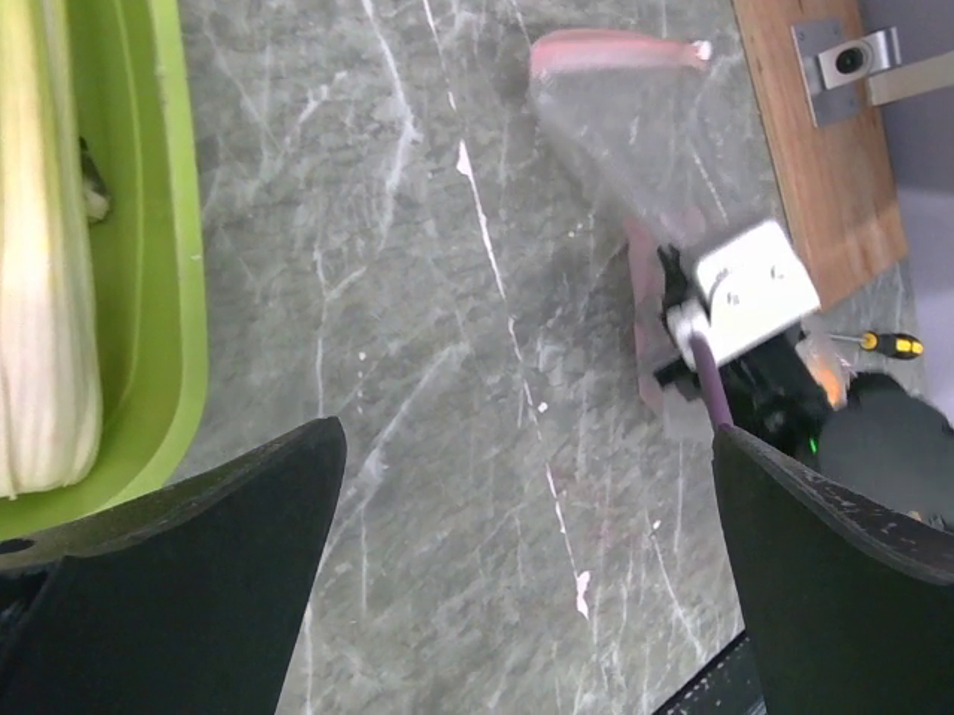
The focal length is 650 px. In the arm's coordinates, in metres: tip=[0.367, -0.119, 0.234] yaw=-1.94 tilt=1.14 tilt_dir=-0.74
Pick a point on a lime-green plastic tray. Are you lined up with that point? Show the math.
Lime-green plastic tray: pixel (125, 33)
Where the gripper would land if lowered vertically: (270, 435)
Error right in the image ≈ -0.079 m
Error up in the image ≈ 0.151 m
Image right, in the arm's axes = (cos(yaw), sin(yaw)) = (cos(-1.94), sin(-1.94)) = (-0.361, -0.933)
Image up, in the arm's axes = (-sin(yaw), cos(yaw)) = (0.933, -0.361)
Move = error right × image right + error up × image up = -0.079 × (-0.361, -0.933) + 0.151 × (0.933, -0.361) = (0.169, 0.019) m
Target = tip + move = (0.367, -0.119) + (0.169, 0.019) = (0.536, -0.100) m
Length of the move = √(0.169² + 0.019²) = 0.170 m
Lined up (within 0.02 m)? 0.170 ≥ 0.02, so no
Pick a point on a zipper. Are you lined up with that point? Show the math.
Zipper: pixel (574, 51)
Where the gripper would land if lowered vertically: (270, 435)
Error right in the image ≈ 0.178 m
Error up in the image ≈ 0.269 m
Image right, in the arm's axes = (cos(yaw), sin(yaw)) = (cos(-1.94), sin(-1.94)) = (-0.361, -0.933)
Image up, in the arm's axes = (-sin(yaw), cos(yaw)) = (0.933, -0.361)
Move = error right × image right + error up × image up = 0.178 × (-0.361, -0.933) + 0.269 × (0.933, -0.361) = (0.187, -0.263) m
Target = tip + move = (0.367, -0.119) + (0.187, -0.263) = (0.554, -0.382) m
Length of the move = √(0.187² + (-0.263)²) = 0.323 m
Lined up (within 0.02 m)? 0.323 ≥ 0.02, so no
